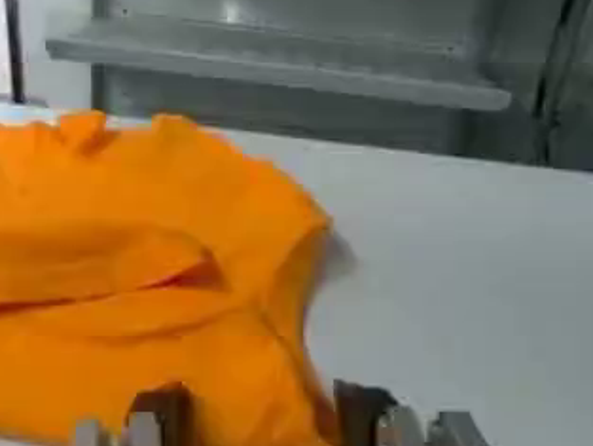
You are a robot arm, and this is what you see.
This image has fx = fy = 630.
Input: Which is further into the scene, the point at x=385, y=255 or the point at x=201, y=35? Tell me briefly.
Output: the point at x=201, y=35
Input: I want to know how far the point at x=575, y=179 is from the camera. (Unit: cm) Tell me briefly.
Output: It's about 54.4cm away.
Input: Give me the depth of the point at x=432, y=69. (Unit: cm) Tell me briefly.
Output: Roughly 134.9cm.
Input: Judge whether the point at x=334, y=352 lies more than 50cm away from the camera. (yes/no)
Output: no
